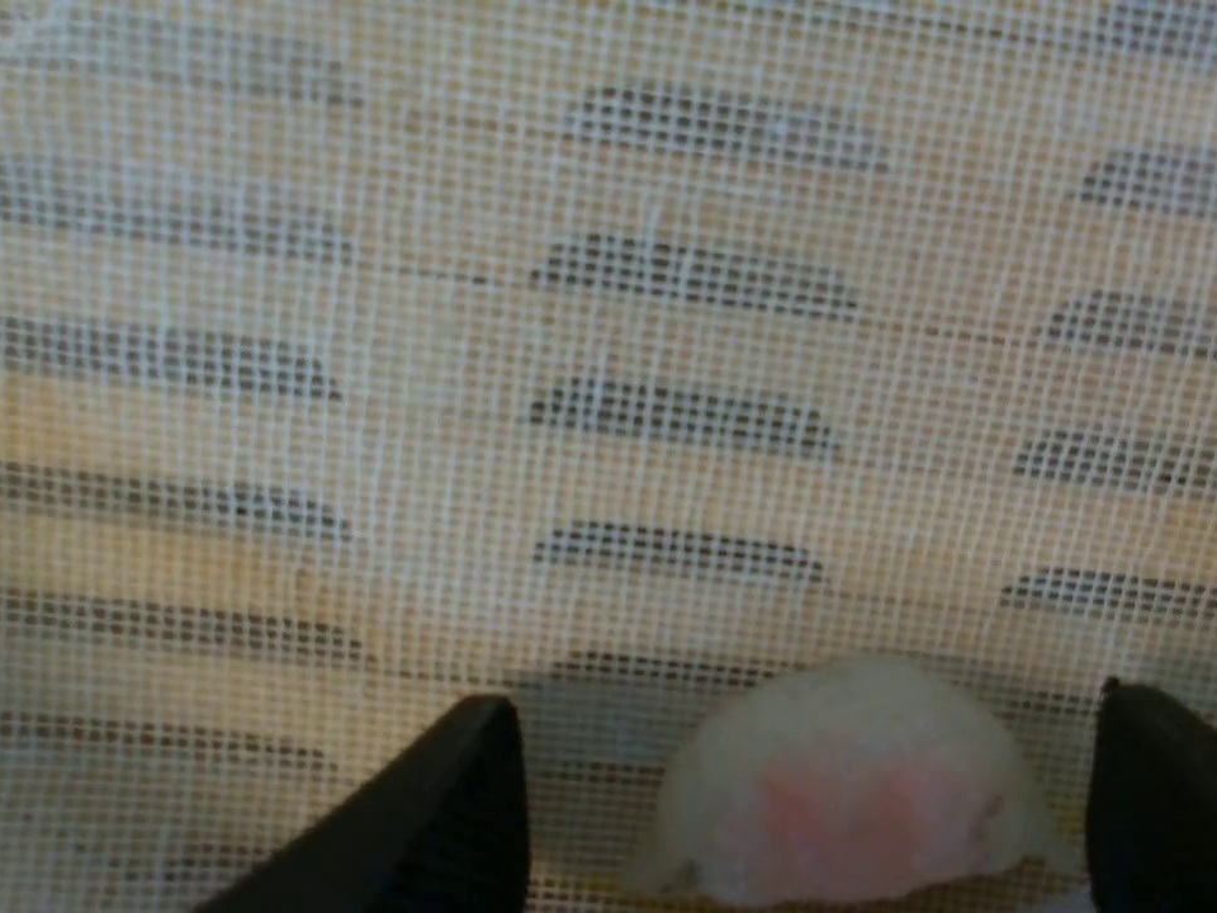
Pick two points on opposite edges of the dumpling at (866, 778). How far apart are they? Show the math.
True size ≈ 3.9 cm
Edges: (650, 831), (1017, 742)
Size in pixels = √((1017 − 650)² + (831 − 742)²) = 378 px
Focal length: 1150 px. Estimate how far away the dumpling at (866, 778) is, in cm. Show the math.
Depth = focal length × true size / size in pixels = 1150 × 3.9 / 378 = 11.9 cm
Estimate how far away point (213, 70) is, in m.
0.104
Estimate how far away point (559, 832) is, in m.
0.126
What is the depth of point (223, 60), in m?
0.104
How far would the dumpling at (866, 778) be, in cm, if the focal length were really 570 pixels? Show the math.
Depth = focal length × true size / size in pixels = 570 × 3.9 / 378 = 5.9 cm
